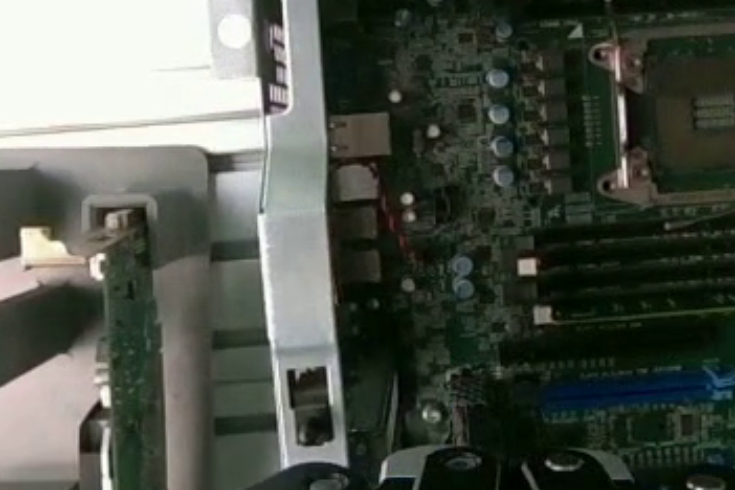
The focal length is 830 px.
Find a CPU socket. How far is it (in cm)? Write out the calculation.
Location: (708, 95)
Opposite edges: (697, 26), (711, 199)
Apparent size = sqrt((711 - 697)^2 + (199 - 26)^2) = 174 px
True size ≈ 7.4 cm
Distance = focal length * true size / apparent size = 830 * 7.4 / 174 = 35.3 cm
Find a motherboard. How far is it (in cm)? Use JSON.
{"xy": [685, 164], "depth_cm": 35.0}
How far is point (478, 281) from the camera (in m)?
0.35
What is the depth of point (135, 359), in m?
0.31
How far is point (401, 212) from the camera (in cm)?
34.5
